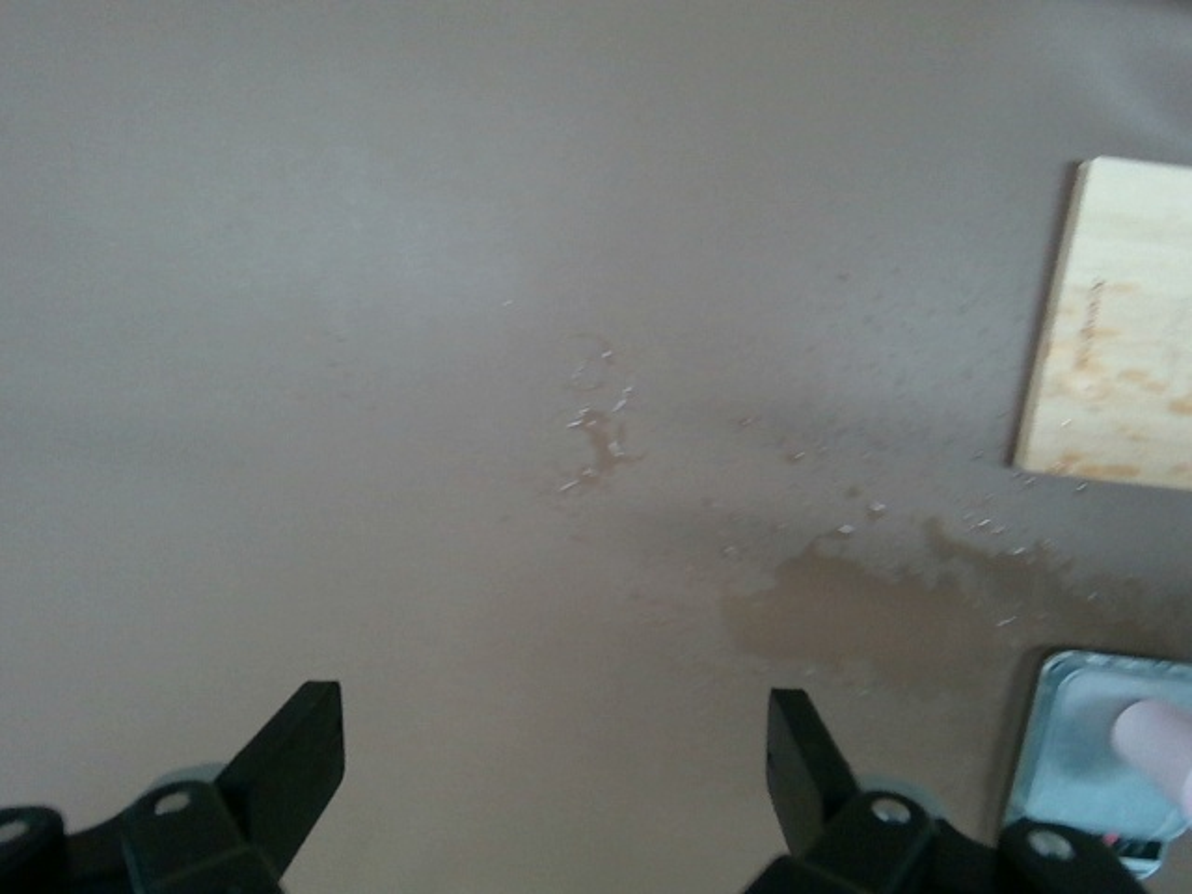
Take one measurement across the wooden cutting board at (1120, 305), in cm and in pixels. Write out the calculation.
Real size ≈ 24.1 cm
Opposite edges: (1102, 479), (1136, 163)
Size in pixels = √((1136 − 1102)² + (479 − 163)²) = 318 px
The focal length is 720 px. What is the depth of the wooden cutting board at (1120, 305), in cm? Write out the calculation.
Distance = focal length × real size / size in pixels = 720 × 24.1 / 318 = 54.6 cm
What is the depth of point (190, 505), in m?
0.576
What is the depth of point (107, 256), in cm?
54.1
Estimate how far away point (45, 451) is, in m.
0.566
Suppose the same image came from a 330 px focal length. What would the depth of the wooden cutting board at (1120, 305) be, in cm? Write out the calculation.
Distance = focal length × real size / size in pixels = 330 × 24.1 / 318 = 25.0 cm
